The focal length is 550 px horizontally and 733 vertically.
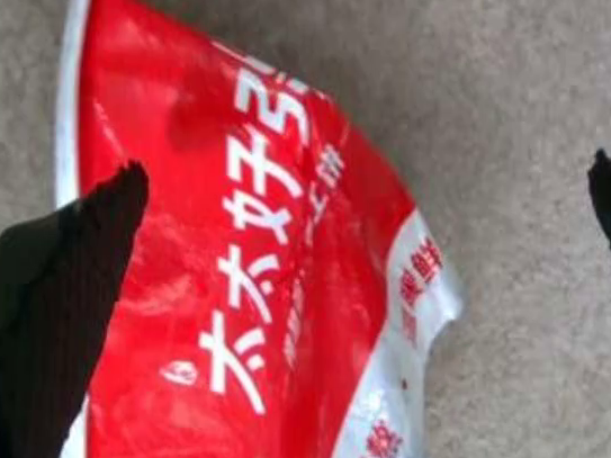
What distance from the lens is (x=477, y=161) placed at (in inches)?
6.65

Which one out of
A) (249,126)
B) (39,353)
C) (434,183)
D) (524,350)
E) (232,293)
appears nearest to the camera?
(39,353)

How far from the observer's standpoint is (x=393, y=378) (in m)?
0.122

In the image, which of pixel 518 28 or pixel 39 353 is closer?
pixel 39 353

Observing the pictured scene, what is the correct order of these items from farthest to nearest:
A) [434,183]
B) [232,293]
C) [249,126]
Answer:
[434,183], [232,293], [249,126]

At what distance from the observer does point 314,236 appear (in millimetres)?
126

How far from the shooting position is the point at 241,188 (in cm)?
13.2

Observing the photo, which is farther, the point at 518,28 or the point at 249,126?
the point at 518,28

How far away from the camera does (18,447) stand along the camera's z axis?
0.079 metres

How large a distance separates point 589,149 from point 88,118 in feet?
0.490

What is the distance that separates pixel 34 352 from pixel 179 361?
0.077 meters

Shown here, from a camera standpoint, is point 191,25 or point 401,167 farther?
point 401,167

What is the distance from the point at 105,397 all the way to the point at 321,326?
70 millimetres

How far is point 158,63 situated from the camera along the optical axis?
0.122 m

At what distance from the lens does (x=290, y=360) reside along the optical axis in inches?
5.75

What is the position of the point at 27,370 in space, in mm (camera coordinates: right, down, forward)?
(-40, 15, 81)

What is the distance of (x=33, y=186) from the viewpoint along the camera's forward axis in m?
0.150

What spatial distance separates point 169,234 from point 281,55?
0.046 metres

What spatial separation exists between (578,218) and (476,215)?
0.127ft

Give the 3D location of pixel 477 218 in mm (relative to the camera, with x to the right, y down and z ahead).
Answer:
(56, -3, 178)

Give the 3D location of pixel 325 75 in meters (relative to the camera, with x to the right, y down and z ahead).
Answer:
(0.006, -0.032, 0.150)

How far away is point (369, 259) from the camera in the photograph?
12.3cm

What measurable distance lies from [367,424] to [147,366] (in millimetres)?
67
